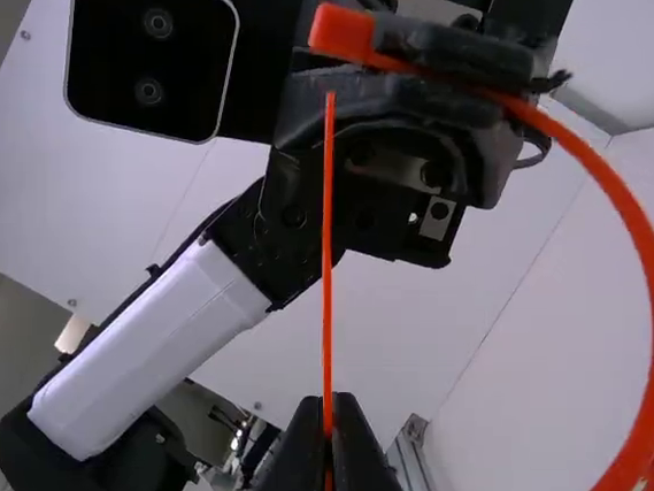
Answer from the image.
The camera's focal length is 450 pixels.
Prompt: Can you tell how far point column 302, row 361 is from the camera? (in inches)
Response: Roughly 32.9 inches.

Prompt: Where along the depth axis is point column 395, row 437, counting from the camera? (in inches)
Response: Close to 33.4 inches.

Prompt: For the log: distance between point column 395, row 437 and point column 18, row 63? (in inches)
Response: Roughly 37.5 inches in a straight line.

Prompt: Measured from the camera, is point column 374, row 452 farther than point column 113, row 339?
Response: No.

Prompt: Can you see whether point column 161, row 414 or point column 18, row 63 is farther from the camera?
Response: I'd go with point column 18, row 63.

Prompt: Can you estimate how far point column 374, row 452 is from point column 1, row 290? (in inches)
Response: Roughly 137.3 inches in a straight line.

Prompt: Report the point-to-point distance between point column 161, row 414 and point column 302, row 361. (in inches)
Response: ~19.5 inches

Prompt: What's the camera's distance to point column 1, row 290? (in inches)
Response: Maybe 112.3 inches.

